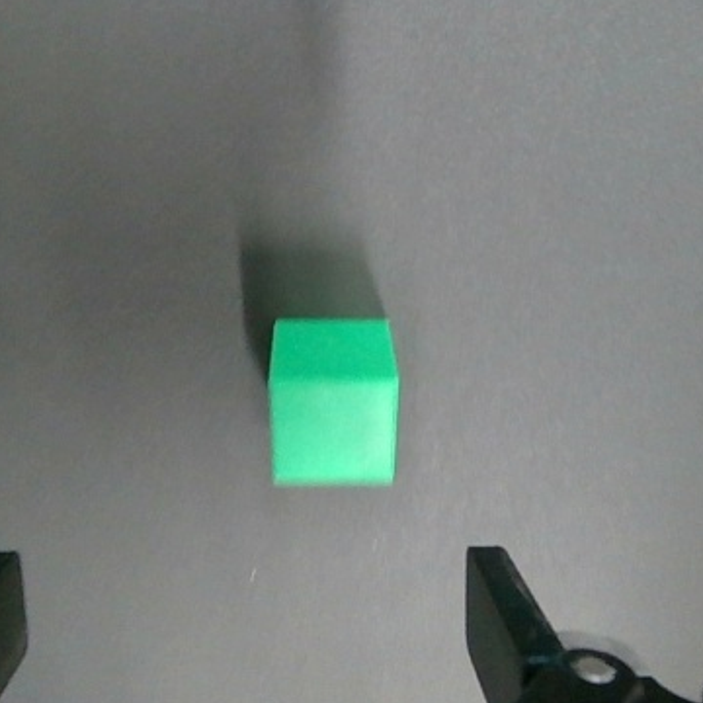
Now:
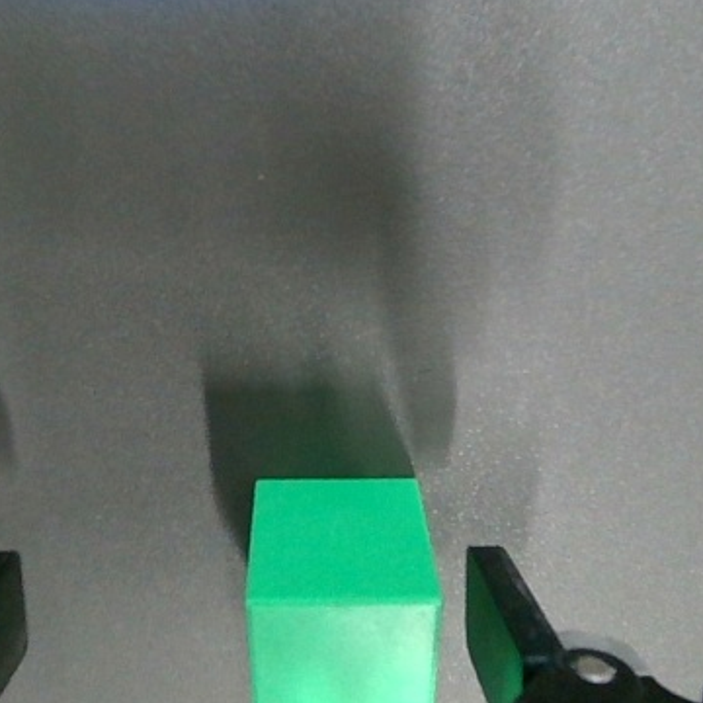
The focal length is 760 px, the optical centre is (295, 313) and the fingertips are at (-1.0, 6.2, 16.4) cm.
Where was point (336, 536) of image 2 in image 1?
[332, 348]
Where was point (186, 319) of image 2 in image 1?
[227, 200]
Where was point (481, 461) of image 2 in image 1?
[432, 308]
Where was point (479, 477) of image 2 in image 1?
[431, 319]
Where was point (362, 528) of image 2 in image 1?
[349, 344]
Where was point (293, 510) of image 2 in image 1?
[302, 337]
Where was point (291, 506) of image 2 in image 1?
[300, 335]
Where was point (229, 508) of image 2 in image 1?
[256, 343]
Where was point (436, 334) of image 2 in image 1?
[401, 214]
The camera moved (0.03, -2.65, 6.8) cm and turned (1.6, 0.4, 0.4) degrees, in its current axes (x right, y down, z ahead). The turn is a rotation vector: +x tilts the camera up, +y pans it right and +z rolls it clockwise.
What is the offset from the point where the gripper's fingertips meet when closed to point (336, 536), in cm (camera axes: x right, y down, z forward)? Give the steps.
Same point in image 1: (332, 348)
Lens distortion: small
With the camera's turn undone = (332, 348) rotated by (-1.6, -0.4, -0.4) degrees = (327, 369)
Disparity in y = 369 - 536 = -167 px
Pixels from centre = 369 - 313 = 56 px
Depth = (focal length * move down - pixels from centre * move ahead) / disparity = (760 * (-2.65) - 56 * 6.8) / (-167) = (-2014 - 380.8) / (-167) = -2394.8 / (-167) = 14.3 cm
Right of the camera = (x - centre x) * depth / focal length = (336 - 295) * 14.3 / 760 = 0.8 cm
Down from the camera = (y - centre y) * depth / focal length = (536 - 313) * 14.3 / 760 = 4.2 cm
Offset = (right, down, depth) - fingertips = (0.8, 4.2, 14.3) - (-1.0, 6.2, 16.4) = (1.8, -2.0, -2.1) cm
Is that point where the fingertips would close? no
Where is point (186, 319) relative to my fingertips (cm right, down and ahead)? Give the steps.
Same point in image 1: (227, 200)
Lens distortion: small
With the camera's turn undone = (227, 200) rotated by (-1.6, -0.4, -0.4) degrees = (221, 222)
Disparity in y = 222 - 319 = -97 px
Pixels from centre = 222 - 313 = -91 px
Depth = (focal length * move down - pixels from centre * move ahead) / disparity = (760 * (-2.65) - (-91) * 6.8) / (-97) = (-2014 - (-618.8)) / (-97) = -1395.2 / (-97) = 14.4 cm
Right of the camera = (x - centre x) * depth / focal length = (186 - 295) * 14.4 / 760 = -2.1 cm
Down from the camera = (y - centre y) * depth / focal length = (319 - 313) * 14.4 / 760 = 0.1 cm
Offset = (right, down, depth) - fingertips = (-2.1, 0.1, 14.4) - (-1.0, 6.2, 16.4) = (-1.1, -6.1, -2.0) cm
Is that point where the fingertips would close? no
